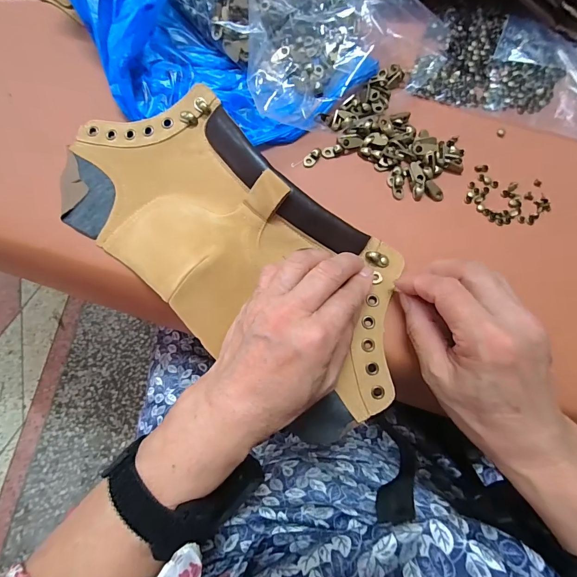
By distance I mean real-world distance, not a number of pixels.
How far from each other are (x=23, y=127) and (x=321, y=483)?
0.57 meters

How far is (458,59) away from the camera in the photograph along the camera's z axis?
29.8 centimetres

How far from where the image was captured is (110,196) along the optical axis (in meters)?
0.27

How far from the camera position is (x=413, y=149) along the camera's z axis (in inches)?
10.92

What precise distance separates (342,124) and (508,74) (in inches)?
5.99

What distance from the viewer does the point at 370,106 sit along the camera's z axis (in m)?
0.28

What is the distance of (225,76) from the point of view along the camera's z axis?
281 mm

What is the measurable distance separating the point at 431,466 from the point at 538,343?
24.1cm

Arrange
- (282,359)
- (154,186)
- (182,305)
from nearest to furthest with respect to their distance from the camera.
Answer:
(282,359), (182,305), (154,186)

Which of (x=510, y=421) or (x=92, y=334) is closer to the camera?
(x=510, y=421)

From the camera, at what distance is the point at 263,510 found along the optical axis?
27.4 centimetres

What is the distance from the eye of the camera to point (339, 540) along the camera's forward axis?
20.9 centimetres

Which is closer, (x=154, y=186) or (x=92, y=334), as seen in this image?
(x=154, y=186)

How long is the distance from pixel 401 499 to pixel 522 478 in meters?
0.09

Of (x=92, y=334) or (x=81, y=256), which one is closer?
(x=81, y=256)

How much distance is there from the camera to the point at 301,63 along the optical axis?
286 millimetres

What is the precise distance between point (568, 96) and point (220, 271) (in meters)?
0.32

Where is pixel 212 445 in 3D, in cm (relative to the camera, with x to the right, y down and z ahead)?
(-4.4, 8.8, 19.9)

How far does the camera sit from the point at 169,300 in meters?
0.24

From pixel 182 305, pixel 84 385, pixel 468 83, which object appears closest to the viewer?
pixel 182 305

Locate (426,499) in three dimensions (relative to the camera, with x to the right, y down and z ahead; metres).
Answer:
(0.113, 0.174, 0.308)

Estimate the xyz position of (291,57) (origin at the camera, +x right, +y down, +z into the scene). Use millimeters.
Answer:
(2, -198, 287)

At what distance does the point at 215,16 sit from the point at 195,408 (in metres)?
0.30
